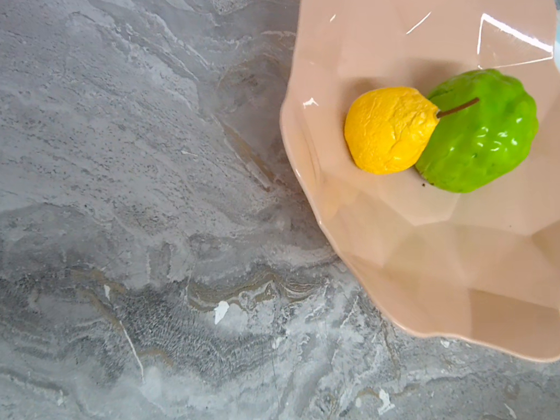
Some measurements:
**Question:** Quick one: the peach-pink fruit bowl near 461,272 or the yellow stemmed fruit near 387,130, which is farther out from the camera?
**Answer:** peach-pink fruit bowl

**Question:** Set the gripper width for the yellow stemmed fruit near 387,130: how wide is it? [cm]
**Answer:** 5.1

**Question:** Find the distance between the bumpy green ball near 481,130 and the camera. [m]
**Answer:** 0.220

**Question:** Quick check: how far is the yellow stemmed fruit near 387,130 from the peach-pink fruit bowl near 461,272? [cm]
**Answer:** 10.6

